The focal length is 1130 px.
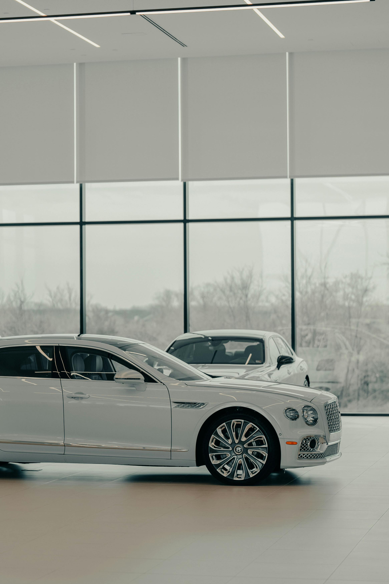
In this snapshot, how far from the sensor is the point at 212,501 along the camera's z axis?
9.52 meters

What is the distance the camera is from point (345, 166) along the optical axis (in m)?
18.3

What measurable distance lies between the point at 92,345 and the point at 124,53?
28.5 feet

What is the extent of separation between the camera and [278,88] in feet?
60.6

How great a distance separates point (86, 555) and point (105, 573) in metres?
0.55

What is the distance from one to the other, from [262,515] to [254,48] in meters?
10.7

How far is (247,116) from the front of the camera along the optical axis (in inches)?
732

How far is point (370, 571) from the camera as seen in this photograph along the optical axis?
6.87 meters

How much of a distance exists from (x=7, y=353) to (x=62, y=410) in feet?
2.81

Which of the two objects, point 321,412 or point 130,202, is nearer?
point 321,412

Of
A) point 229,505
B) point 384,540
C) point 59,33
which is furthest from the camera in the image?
point 59,33

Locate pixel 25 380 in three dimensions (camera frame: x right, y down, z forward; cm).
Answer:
(-160, 84, 1070)

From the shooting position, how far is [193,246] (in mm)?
19020

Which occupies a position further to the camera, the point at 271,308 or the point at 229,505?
the point at 271,308

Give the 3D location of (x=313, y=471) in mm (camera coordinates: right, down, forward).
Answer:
(1191, 1804, 11493)

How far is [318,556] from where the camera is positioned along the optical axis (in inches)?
287

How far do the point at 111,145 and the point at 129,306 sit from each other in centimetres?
274

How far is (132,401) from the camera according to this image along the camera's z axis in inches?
412

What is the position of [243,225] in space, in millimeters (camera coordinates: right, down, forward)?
(805, -1106, 18899)

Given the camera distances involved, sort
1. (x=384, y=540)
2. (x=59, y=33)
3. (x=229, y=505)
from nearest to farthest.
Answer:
1. (x=384, y=540)
2. (x=229, y=505)
3. (x=59, y=33)

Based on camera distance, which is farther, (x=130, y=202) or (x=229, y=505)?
(x=130, y=202)

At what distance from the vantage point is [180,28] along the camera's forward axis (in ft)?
53.9

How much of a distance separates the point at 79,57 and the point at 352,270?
568cm
